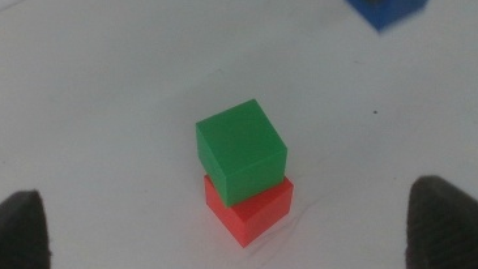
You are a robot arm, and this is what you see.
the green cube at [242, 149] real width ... 2.4 inches.
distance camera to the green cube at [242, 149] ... 16.2 inches.
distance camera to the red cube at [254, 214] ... 17.5 inches.
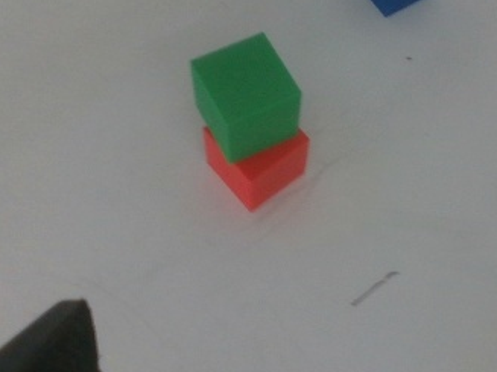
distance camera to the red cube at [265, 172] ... 17.1 inches.
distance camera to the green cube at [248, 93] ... 15.6 inches.
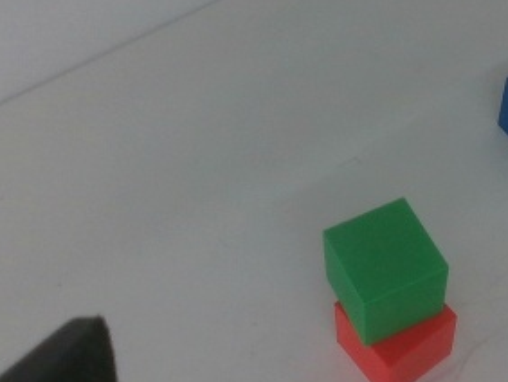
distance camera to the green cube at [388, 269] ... 16.4 inches.
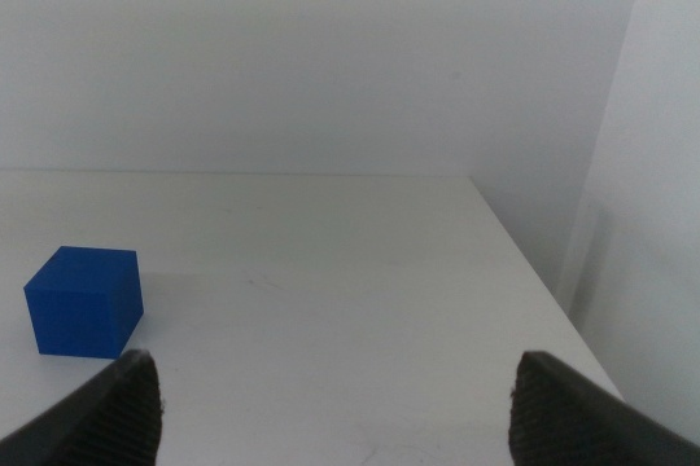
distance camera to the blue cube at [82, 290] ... 13.7 inches.
